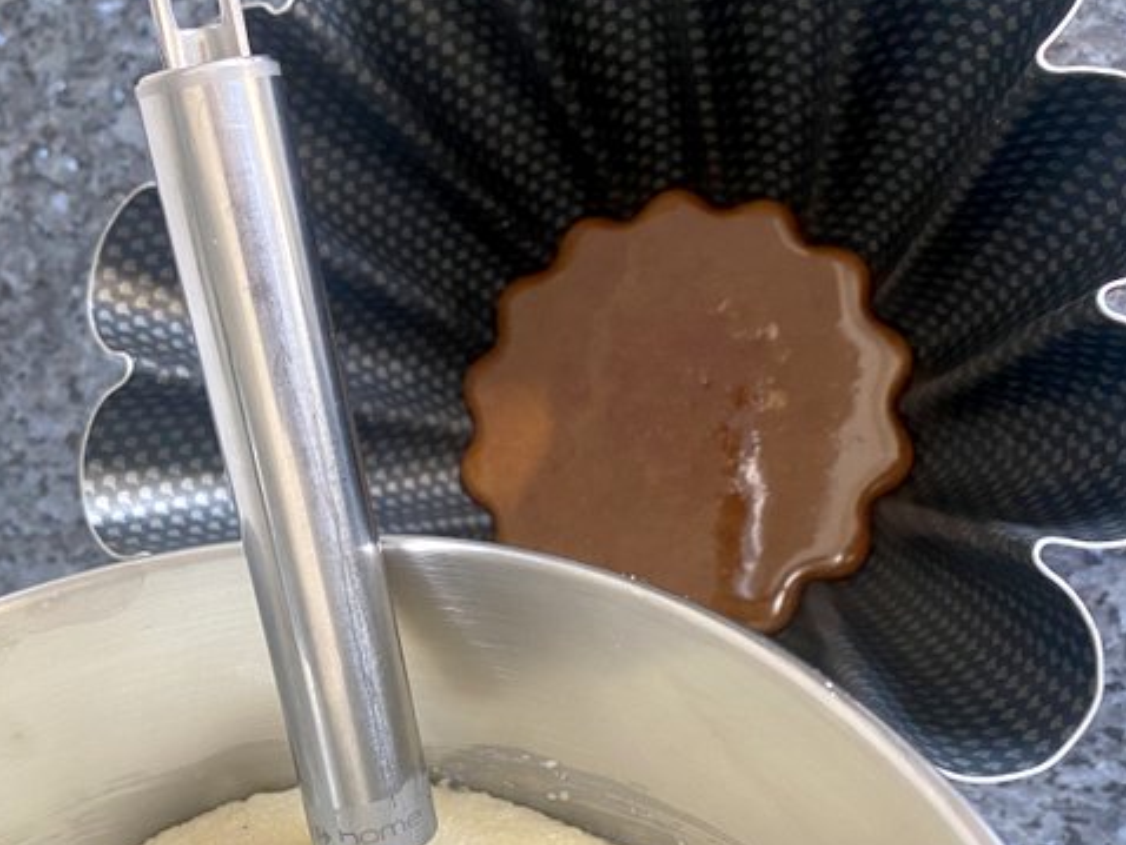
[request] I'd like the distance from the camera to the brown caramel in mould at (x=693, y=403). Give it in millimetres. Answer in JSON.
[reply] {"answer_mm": 468}
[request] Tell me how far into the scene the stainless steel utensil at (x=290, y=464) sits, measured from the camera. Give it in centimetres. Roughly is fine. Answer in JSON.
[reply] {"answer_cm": 40}
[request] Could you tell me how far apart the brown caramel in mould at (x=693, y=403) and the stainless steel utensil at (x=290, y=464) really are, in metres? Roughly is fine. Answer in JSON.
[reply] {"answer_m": 0.11}
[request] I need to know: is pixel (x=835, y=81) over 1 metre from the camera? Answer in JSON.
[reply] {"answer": false}
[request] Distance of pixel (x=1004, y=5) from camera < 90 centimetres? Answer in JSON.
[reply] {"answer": true}
